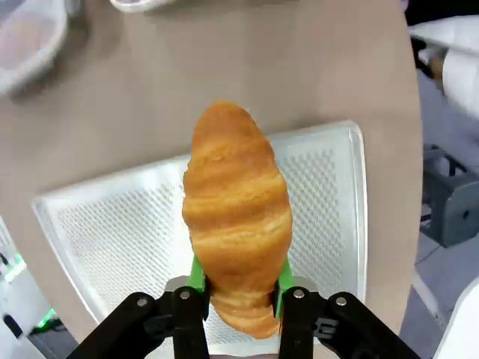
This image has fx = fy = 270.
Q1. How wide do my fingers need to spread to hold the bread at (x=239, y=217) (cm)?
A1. 4.8 cm

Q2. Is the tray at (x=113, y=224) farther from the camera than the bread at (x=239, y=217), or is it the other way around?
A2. the tray

